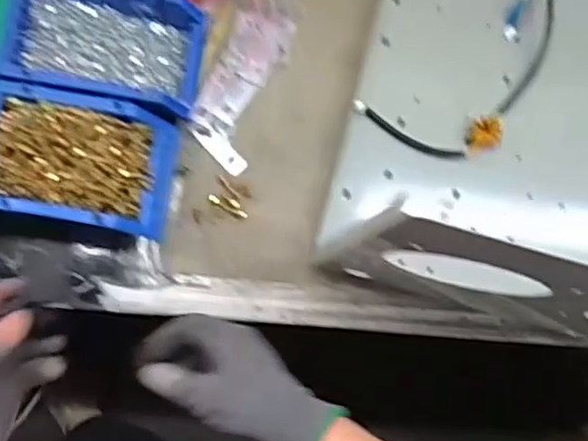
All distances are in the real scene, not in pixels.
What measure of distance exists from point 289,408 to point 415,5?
0.423 metres

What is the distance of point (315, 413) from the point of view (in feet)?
1.439

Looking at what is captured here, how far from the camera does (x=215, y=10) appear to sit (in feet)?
2.073

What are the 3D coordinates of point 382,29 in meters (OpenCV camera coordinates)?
(0.086, -0.185, 0.633)

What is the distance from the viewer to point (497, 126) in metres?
0.616

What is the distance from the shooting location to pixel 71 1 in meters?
0.565

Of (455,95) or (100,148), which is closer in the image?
(100,148)

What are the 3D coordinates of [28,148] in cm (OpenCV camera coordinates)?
(-21.4, -5.6, 50.8)

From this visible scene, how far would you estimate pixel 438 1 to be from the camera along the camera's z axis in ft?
2.133

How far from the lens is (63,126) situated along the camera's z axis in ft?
1.697

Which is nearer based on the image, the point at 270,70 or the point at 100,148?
the point at 100,148

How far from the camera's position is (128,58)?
57.8cm

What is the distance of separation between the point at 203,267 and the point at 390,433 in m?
0.938

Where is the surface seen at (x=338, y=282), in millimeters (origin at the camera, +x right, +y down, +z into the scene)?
(44, 63, 615)

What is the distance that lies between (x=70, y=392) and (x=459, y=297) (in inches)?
32.76

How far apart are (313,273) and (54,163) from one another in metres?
0.255

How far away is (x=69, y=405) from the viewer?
1.147 metres

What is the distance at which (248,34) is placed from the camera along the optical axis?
0.632m

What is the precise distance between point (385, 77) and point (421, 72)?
0.120 feet

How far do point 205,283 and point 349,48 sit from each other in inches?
10.57
